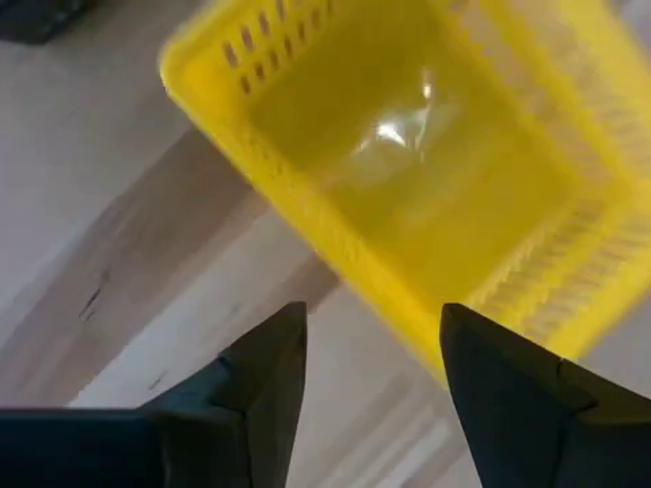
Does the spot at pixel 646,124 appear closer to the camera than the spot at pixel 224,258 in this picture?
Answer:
yep
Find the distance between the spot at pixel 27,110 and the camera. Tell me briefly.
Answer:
Approximately 6.7 inches.
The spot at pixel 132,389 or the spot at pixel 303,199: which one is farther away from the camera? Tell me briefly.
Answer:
Farther: the spot at pixel 132,389
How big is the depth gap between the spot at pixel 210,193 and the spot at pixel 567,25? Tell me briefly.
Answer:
Approximately 1.7 inches.
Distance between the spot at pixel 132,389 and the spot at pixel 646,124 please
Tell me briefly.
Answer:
Estimated: 8.6 inches.
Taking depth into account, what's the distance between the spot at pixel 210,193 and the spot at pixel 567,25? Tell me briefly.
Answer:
5.5 inches or so.
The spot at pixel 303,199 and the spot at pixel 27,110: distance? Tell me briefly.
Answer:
4.4 inches or so.
